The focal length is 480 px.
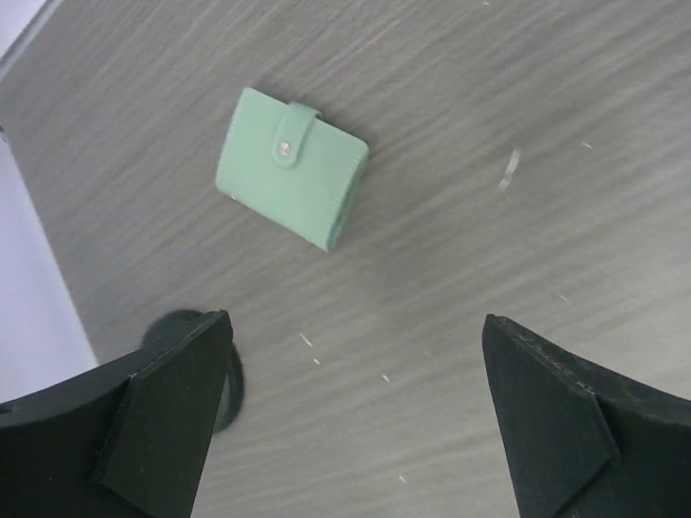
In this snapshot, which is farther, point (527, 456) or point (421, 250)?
point (421, 250)

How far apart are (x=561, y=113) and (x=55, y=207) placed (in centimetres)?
46.6

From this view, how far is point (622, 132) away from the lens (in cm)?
24.6

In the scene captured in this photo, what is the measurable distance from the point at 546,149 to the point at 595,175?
0.03 metres

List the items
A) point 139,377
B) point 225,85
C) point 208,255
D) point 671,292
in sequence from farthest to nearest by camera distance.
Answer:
point 208,255
point 225,85
point 671,292
point 139,377

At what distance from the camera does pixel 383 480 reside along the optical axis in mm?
341

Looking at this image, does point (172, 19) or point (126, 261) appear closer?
point (172, 19)

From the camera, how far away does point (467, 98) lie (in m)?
0.28

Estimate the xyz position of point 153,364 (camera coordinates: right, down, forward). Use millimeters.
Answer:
(-39, 22, 99)

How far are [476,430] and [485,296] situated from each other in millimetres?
88

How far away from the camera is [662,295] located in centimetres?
24.6

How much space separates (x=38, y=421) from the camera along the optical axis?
0.07 meters

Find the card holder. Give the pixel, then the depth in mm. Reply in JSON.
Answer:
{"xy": [291, 166], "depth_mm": 325}

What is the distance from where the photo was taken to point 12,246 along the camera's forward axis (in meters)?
0.52

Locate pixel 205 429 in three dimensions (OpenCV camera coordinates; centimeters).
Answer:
(-3.6, 4.5, 12.6)

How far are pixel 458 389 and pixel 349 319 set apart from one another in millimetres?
88

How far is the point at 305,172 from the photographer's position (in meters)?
0.32

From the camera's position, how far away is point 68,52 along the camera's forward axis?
448 mm
